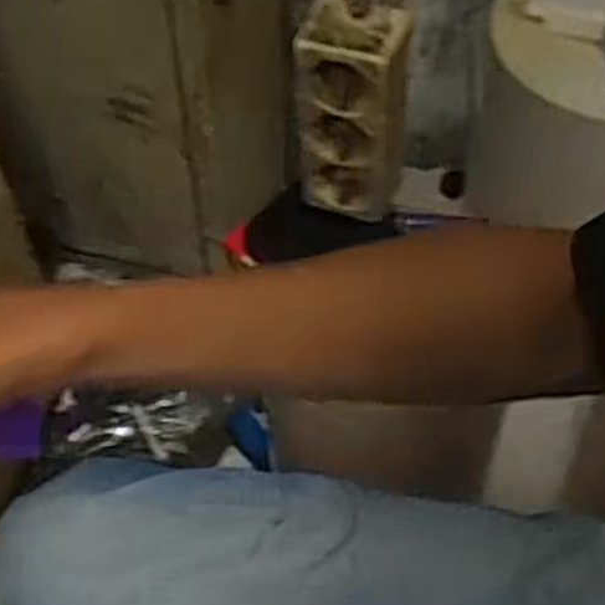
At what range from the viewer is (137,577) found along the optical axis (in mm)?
367

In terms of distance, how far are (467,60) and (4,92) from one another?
0.56 m

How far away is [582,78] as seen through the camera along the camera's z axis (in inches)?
35.54

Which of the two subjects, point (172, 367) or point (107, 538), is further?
point (107, 538)

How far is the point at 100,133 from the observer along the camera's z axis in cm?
102.8

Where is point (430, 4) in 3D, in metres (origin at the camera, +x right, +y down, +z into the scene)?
(0.144, -0.340, 1.115)

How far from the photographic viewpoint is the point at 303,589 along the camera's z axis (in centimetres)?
38.1

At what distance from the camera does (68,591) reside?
36.2 centimetres

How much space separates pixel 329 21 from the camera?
0.54m

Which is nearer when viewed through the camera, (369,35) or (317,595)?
(317,595)

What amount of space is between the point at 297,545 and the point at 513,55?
0.64 m

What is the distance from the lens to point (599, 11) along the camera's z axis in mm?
902

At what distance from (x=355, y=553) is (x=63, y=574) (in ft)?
0.38

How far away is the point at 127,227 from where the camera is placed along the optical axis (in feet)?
3.76

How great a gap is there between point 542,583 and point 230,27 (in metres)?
0.76

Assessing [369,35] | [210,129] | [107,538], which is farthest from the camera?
[210,129]

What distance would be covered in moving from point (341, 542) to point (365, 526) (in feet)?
0.05

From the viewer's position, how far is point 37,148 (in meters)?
1.01

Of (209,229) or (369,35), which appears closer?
(369,35)

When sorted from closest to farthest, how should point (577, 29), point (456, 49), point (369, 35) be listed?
point (369, 35), point (577, 29), point (456, 49)

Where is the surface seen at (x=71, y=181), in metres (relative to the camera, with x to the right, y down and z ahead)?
(-0.259, -0.135, 1.058)

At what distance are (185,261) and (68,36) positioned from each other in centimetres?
34.4

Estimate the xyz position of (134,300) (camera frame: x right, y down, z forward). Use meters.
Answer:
(-0.058, -0.001, 0.325)
